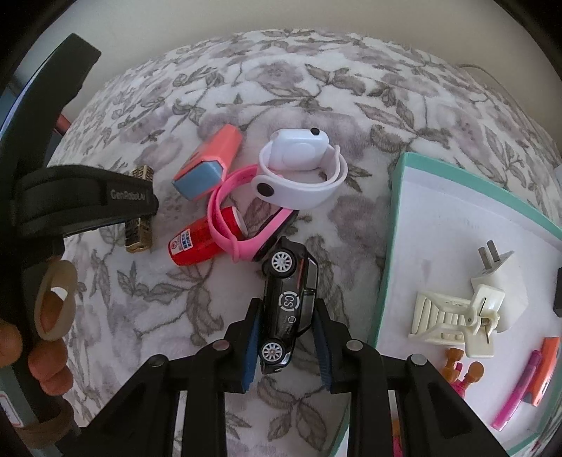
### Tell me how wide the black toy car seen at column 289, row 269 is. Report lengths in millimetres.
About 25 millimetres.

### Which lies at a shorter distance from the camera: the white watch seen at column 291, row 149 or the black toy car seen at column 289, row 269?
The black toy car.

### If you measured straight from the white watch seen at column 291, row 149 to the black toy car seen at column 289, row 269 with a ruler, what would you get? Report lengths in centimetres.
About 7.4 centimetres.

